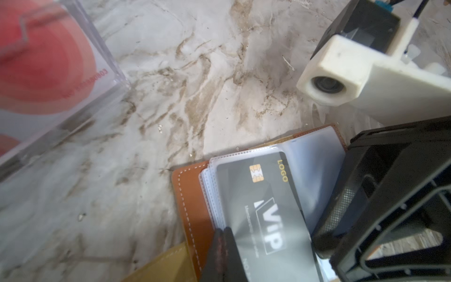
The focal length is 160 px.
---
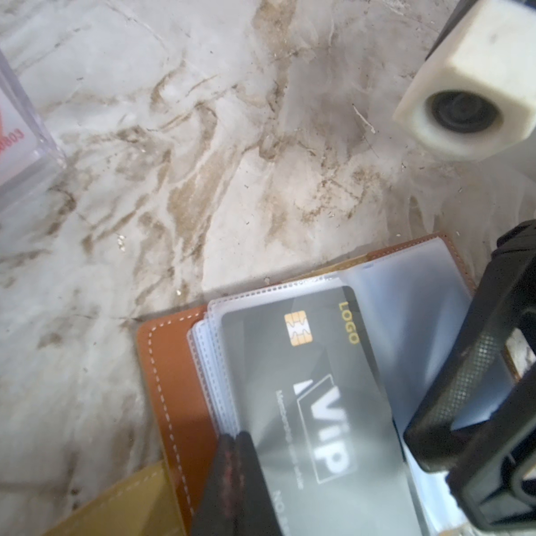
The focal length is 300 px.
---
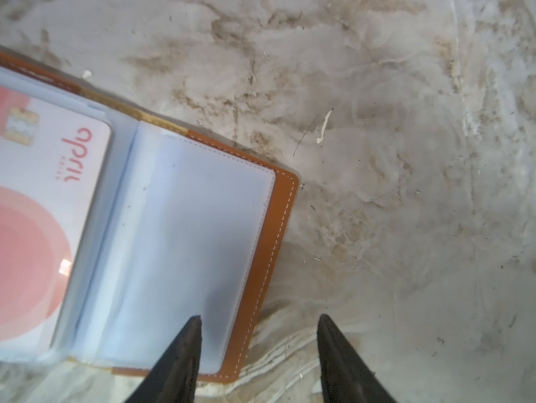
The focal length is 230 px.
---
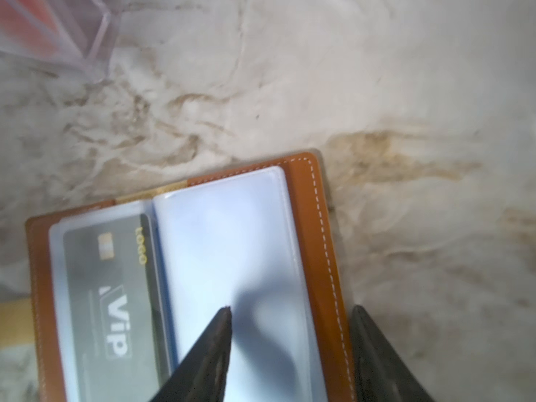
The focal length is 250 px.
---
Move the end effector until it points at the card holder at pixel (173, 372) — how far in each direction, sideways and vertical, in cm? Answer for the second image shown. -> left: 1.9 cm, then up: 1.8 cm
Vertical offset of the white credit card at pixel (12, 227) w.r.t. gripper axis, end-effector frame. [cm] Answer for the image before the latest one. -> up: 4.4 cm
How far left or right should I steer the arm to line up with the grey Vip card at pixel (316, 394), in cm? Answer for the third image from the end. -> right: 2.9 cm
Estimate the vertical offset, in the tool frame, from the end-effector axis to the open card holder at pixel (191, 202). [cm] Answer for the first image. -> up: 1.5 cm
